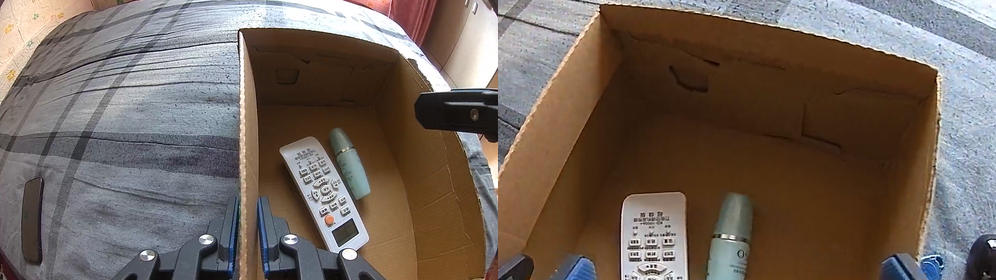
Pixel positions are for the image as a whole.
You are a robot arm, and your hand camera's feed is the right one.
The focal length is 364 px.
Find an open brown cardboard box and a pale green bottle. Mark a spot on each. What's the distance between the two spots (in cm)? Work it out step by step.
Open brown cardboard box: at (914, 192), depth ≈ 17.0 cm
Pale green bottle: at (726, 257), depth ≈ 22.8 cm
Gap in the image plane ≈ 10.9 cm
Depth gap = 22.8 − 17.0 = 5.8 cm
Straight-line distance = √(gap in the image plane² + depth gap²) = √(10.9² + 5.8²) = 12.3 cm
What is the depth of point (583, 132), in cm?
23.0
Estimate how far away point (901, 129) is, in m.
0.223
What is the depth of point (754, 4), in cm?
34.8
